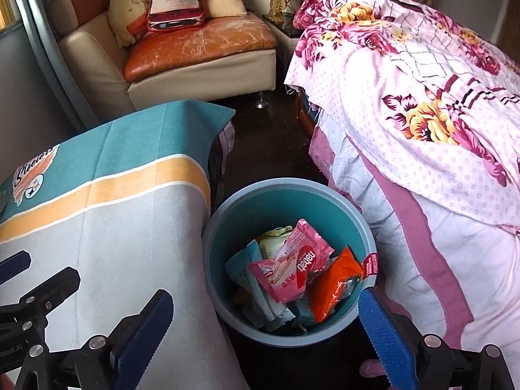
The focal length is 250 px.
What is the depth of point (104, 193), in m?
0.297
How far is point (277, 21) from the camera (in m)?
1.073
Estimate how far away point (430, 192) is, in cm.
26.8
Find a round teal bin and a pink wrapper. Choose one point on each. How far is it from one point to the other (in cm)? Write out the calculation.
Round teal bin: pixel (264, 206), depth ~ 38.6 cm
Pink wrapper: pixel (304, 253), depth ~ 33.9 cm
Gap in the image plane ~ 8.8 cm
Depth gap = 38.6 - 33.9 = 4.7 cm
Distance = sqrt(gap in the image plane**2 + depth gap**2) = sqrt(8.8**2 + 4.7**2) = 10.0 cm
